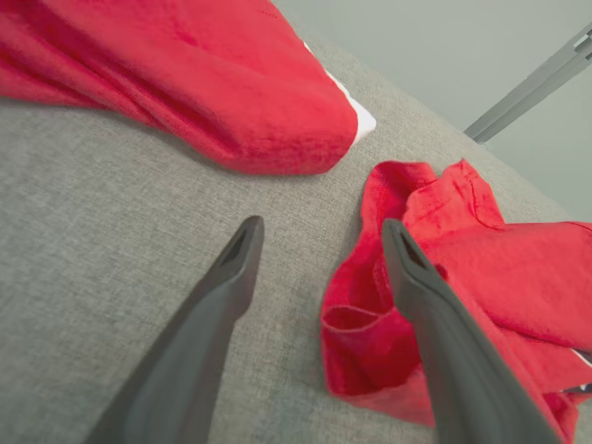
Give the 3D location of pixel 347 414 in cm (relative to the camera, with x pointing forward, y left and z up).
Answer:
(11.7, -2.0, -7.5)

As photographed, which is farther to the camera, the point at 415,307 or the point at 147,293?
the point at 147,293

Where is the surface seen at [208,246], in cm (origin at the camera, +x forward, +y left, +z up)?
(12.1, 3.4, -1.0)

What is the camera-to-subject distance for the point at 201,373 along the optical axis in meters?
0.07

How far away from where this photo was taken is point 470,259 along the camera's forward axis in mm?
139

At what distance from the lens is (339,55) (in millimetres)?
249

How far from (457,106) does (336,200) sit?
53.4 centimetres

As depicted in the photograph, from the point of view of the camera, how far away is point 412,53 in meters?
0.51

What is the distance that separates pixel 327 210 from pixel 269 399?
0.09 metres

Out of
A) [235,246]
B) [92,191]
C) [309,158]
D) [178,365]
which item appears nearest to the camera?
[178,365]

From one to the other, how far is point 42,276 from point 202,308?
0.06 m

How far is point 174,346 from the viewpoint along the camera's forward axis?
0.212ft

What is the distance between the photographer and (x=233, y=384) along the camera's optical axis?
105mm

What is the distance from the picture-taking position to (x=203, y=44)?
0.14 m

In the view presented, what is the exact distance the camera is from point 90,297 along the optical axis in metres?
0.10

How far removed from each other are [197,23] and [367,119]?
0.298 feet

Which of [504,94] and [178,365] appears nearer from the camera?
[178,365]

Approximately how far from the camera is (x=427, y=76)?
0.53m

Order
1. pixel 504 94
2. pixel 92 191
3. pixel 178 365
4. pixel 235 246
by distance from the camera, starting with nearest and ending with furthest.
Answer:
pixel 178 365 → pixel 235 246 → pixel 92 191 → pixel 504 94

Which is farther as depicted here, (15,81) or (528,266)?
(528,266)

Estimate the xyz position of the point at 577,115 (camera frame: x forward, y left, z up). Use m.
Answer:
(0.516, -0.528, 0.199)

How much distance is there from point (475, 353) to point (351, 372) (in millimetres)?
58
